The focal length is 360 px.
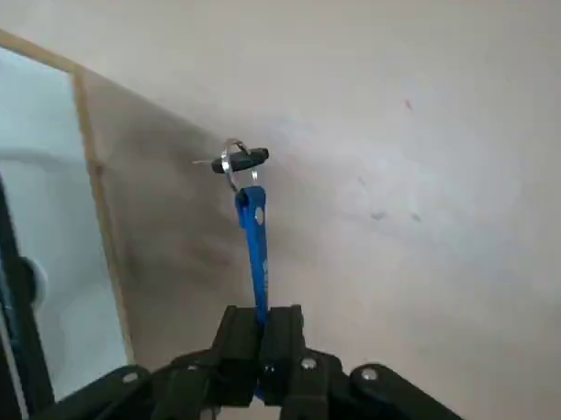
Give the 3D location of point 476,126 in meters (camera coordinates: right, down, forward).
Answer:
(0.174, -0.075, 0.312)

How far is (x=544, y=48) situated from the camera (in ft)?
0.983

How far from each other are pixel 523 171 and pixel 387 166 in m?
0.123

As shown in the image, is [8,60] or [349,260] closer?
[8,60]

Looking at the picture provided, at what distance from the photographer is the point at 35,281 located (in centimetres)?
24.6

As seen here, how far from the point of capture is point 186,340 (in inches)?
14.10

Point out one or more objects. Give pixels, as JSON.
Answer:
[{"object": "key", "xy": [250, 158]}, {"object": "blue tag", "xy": [255, 237]}]

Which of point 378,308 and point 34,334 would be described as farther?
point 378,308

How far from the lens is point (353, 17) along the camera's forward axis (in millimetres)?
306

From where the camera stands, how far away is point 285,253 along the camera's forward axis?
13.37 inches

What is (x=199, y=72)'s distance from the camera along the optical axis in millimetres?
320

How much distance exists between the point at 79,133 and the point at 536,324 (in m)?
0.464

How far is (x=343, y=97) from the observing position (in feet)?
1.037

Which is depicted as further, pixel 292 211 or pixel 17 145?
pixel 292 211

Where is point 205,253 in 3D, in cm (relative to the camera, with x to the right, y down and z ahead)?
(-7.3, 4.2, 34.4)

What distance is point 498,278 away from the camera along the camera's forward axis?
1.085ft

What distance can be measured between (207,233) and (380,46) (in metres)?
0.230

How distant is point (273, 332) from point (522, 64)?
32.6 cm
